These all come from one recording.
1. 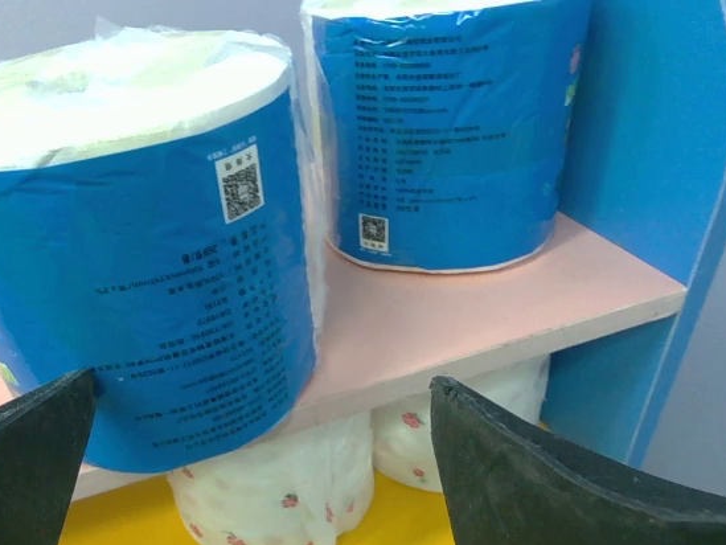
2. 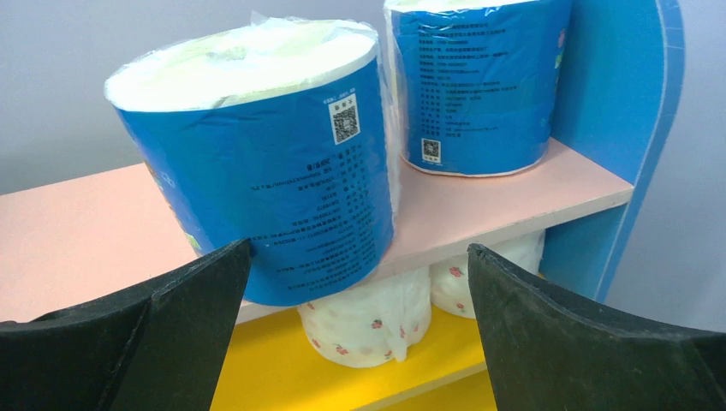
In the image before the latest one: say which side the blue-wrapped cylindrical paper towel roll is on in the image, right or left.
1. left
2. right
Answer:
1. left
